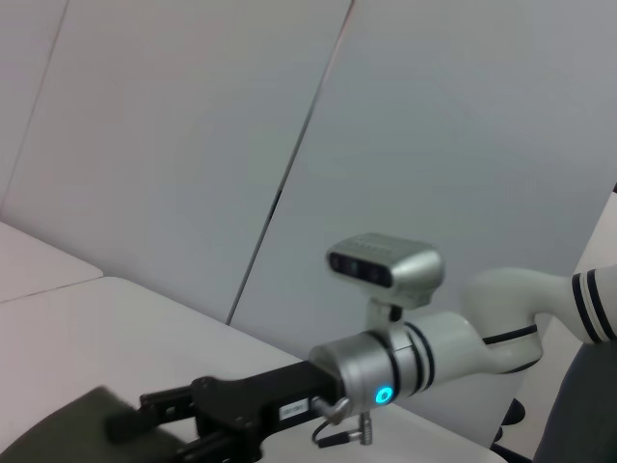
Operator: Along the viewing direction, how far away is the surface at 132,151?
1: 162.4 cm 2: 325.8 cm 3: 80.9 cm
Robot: 3
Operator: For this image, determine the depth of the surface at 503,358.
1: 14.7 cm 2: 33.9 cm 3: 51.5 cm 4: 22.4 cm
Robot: 3
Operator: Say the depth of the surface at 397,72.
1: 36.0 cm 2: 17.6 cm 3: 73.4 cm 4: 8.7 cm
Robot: 3
